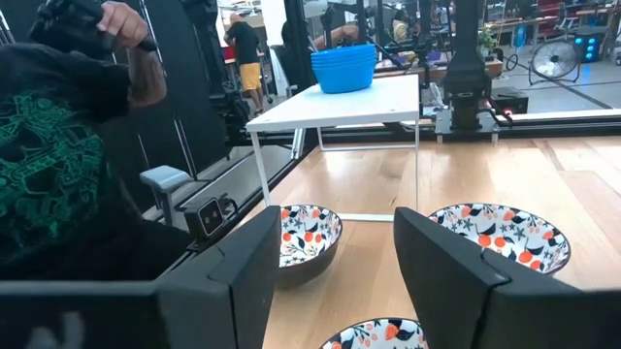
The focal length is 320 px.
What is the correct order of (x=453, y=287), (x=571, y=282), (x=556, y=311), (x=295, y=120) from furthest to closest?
(x=295, y=120)
(x=571, y=282)
(x=453, y=287)
(x=556, y=311)

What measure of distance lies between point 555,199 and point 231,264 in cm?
52.9

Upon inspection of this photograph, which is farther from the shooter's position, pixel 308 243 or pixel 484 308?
pixel 308 243

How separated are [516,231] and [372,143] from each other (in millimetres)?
506

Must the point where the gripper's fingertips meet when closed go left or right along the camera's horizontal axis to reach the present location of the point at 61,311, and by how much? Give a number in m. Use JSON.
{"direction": "left", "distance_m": 0.037}

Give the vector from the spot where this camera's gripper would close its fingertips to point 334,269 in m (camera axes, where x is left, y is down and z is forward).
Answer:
(-0.019, 0.096, 0.265)

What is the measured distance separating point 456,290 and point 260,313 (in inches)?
1.83

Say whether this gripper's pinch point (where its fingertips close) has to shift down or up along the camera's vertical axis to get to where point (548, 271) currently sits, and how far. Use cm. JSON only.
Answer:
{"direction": "down", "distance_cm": 6.0}

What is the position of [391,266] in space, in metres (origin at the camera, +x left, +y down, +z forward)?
(-0.094, 0.105, 0.357)

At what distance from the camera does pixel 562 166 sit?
525 mm

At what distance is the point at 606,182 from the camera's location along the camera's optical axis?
460 millimetres

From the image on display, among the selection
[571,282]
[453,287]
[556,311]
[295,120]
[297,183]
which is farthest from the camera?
[297,183]

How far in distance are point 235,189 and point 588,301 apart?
0.63m

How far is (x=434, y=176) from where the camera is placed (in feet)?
1.86

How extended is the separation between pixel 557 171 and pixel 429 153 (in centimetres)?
22.2

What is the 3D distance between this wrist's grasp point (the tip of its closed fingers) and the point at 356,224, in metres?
0.36

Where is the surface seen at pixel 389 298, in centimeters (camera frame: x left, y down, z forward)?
(-8.1, 12.5, 31.4)

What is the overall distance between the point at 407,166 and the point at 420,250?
0.57m

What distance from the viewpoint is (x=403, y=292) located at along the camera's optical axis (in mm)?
324

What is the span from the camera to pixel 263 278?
7.8 cm

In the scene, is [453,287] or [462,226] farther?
[462,226]

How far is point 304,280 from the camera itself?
12.88 inches

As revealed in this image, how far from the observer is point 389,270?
0.35 metres

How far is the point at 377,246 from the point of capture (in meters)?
0.40

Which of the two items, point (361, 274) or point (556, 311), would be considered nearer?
point (556, 311)

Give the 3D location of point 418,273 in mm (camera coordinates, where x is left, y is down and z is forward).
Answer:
(-31, 28, 88)

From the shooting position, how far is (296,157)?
766 millimetres
